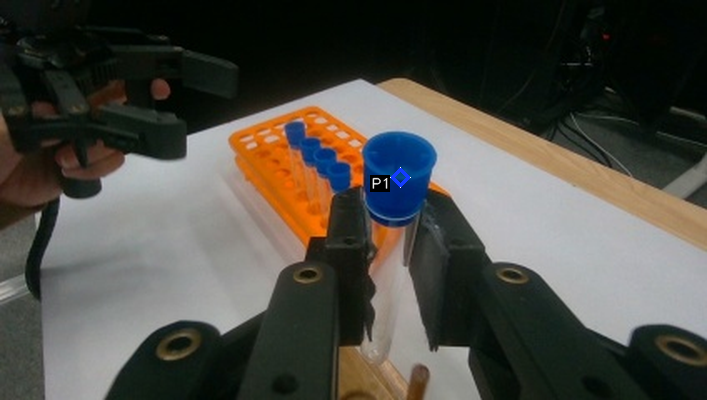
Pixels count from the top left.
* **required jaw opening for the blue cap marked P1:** 0.5 inches
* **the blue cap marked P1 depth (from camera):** 2.8 inches
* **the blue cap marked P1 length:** 0.8 inches
